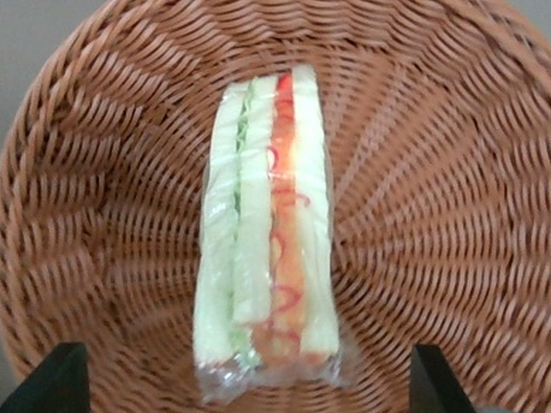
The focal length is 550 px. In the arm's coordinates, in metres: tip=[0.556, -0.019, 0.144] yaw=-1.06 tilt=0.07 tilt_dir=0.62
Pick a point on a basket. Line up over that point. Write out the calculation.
Basket: pixel (122, 112)
Spot straight below the gripper: (258, 326)
Error right in the image ~ -0.074 m
Error up in the image ~ 0.074 m
Image right, in the arm's axes = (cos(yaw), sin(yaw)) = (cos(-1.06), sin(-1.06)) = (0.489, -0.872)
Image up, in the arm's axes = (-sin(yaw), cos(yaw)) = (0.872, 0.489)
Move = error right * image right + error up * image up = -0.074 * (0.489, -0.872) + 0.074 * (0.872, 0.489) = (0.028, 0.101) m
Target = tip + move = (0.556, -0.019) + (0.028, 0.101) = (0.584, 0.082) m
Length of the move = sqrt(0.028**2 + 0.101**2) = 0.105 m
Already lined up (within 0.02 m)? 0.105 >= 0.02, so no
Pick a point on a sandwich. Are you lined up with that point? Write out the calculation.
Sandwich: pixel (269, 227)
Spot straight below the gripper: (258, 326)
Error right in the image ~ 0.004 m
Error up in the image ~ 0.029 m
Image right, in the arm's axes = (cos(yaw), sin(yaw)) = (cos(-1.06), sin(-1.06)) = (0.489, -0.872)
Image up, in the arm's axes = (-sin(yaw), cos(yaw)) = (0.872, 0.489)
Move = error right * image right + error up * image up = 0.004 * (0.489, -0.872) + 0.029 * (0.872, 0.489) = (0.027, 0.011) m
Target = tip + move = (0.556, -0.019) + (0.027, 0.011) = (0.583, -0.008) m
Length of the move = sqrt(0.027**2 + 0.011**2) = 0.029 m
Lined up (within 0.02 m)? 0.029 >= 0.02, so no
